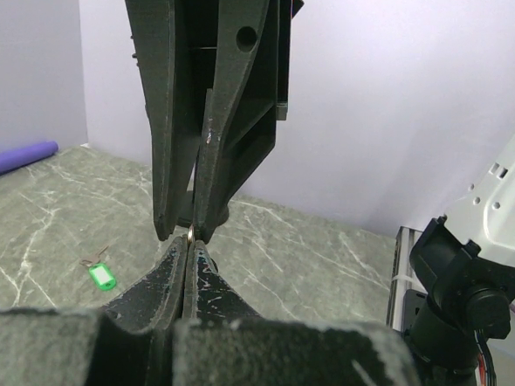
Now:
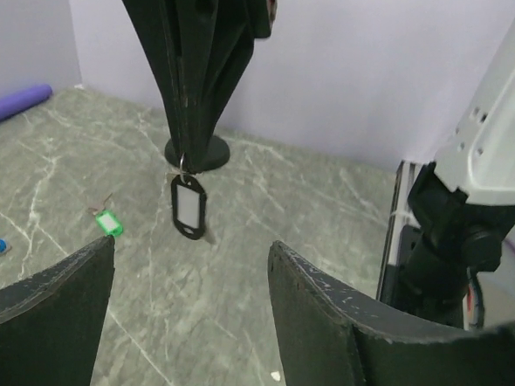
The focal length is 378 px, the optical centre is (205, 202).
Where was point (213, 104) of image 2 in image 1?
moved
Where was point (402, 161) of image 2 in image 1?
[401, 227]
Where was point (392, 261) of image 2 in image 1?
[396, 326]
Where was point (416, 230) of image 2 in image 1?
[420, 294]
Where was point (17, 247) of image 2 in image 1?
[4, 296]
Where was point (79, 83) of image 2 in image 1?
[85, 142]
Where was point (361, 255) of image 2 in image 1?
[364, 319]
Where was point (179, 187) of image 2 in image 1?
moved
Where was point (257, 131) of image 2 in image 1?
[256, 193]
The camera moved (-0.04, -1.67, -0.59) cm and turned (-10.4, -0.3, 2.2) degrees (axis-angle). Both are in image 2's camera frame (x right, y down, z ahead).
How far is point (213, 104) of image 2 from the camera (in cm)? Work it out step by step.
Match in image 1: it moved, so can't triangulate
Estimated depth ≈ 19.9 cm
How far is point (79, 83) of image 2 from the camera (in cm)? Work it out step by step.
Match in image 1: (85, 142)
Lens distortion: small
Without the rotation = (85, 142) rotated by (10.4, 0.3, -2.2) degrees = (78, 74)
Parallax in y = 74 - 83 = -9 px, too small to triangulate
Estimated depth ≈ 88.0 cm
